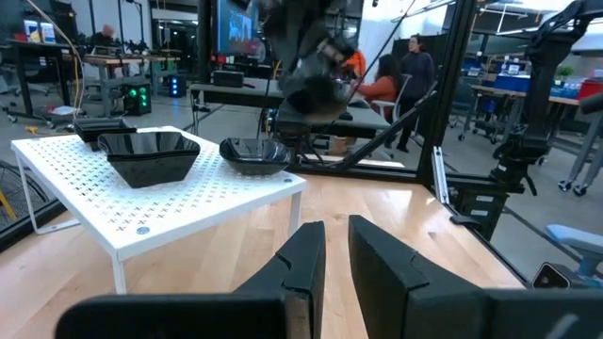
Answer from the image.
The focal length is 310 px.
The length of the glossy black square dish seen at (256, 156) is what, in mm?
78 millimetres

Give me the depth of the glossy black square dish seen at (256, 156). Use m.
0.352 metres

